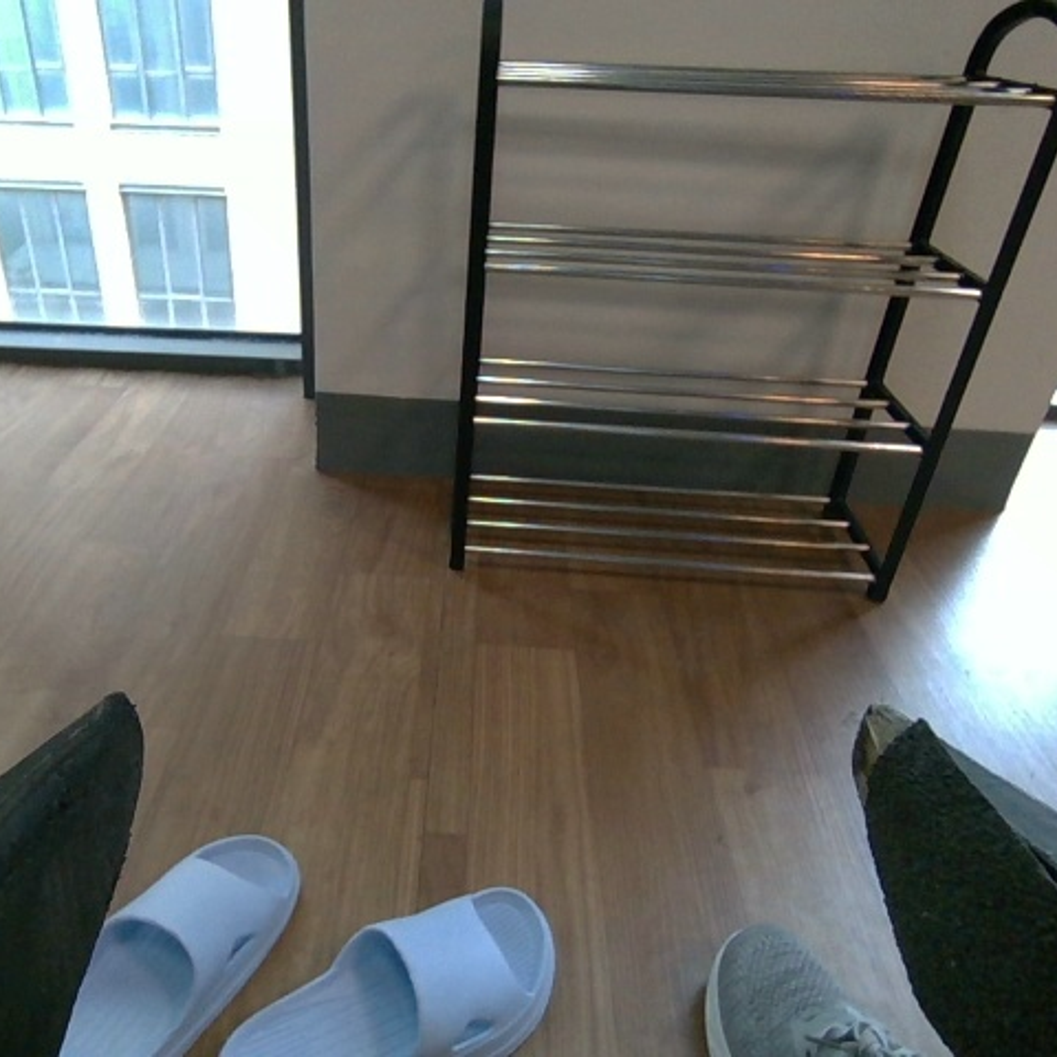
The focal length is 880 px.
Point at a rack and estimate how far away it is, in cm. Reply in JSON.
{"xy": [800, 551], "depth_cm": 105.1}
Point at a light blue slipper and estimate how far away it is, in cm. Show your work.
Location: (175, 956)
Opposite edges: (122, 909), (229, 998)
Apparent span = √((229 − 122)² + (998 − 909)²) = 139 px
Physical span ≈ 9.0 cm
Depth = focal length × physical span ÷ apparent span = 880 × 9.0 ÷ 139 = 57.0 cm
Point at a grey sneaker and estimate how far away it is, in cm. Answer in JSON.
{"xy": [776, 1003], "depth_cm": 54.7}
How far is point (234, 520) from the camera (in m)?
1.090
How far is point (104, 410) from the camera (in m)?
1.377
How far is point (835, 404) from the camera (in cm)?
109.4
